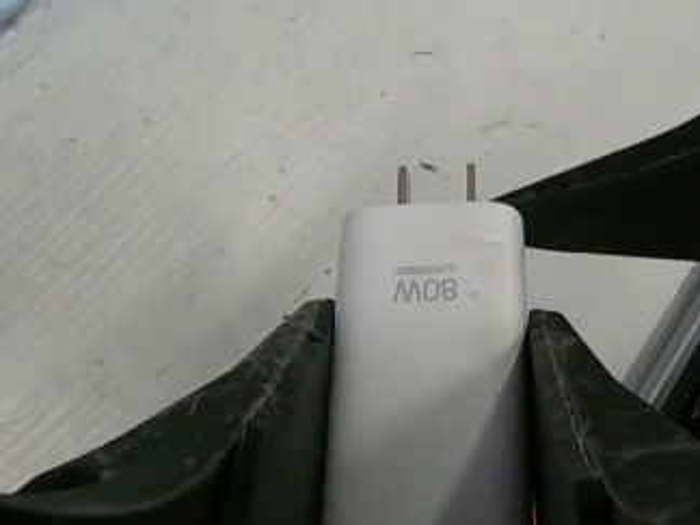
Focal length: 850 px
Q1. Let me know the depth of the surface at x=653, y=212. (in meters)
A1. 0.16 m

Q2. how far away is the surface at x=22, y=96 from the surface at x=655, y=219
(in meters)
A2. 0.19 m

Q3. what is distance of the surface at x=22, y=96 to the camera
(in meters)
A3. 0.27 m

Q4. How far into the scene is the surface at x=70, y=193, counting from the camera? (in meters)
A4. 0.27 m

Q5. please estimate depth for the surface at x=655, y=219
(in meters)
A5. 0.17 m

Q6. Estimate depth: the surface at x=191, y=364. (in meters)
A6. 0.30 m

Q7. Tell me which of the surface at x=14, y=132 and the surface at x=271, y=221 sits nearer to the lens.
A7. the surface at x=14, y=132

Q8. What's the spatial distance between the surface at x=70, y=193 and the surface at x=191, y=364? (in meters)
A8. 0.07 m

